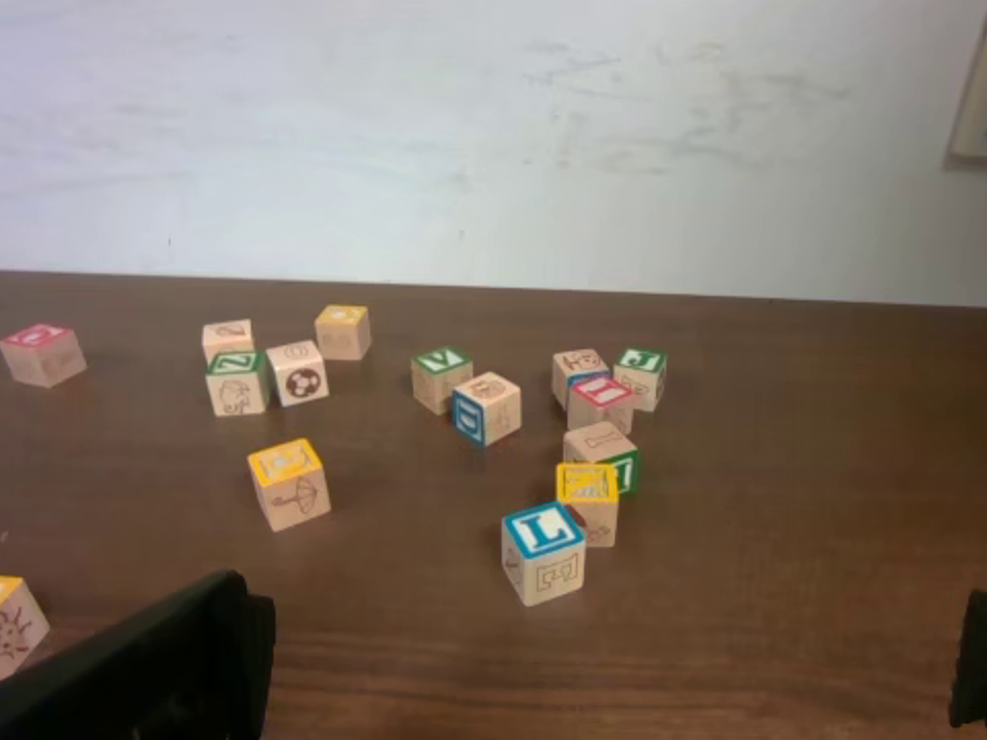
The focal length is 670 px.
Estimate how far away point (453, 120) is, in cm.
55.0
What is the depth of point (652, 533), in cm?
35.0
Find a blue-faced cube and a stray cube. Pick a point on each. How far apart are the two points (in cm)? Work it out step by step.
Blue-faced cube: pixel (486, 397), depth ~ 40.1 cm
Stray cube: pixel (543, 551), depth ~ 29.3 cm
Difference in the image plane ~ 7.5 cm
Depth difference = 40.1 - 29.3 = 10.8 cm
Total distance = sqrt(difference in the image plane**2 + depth difference**2) = sqrt(7.5**2 + 10.8**2) = 13.1 cm
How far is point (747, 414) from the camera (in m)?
0.456
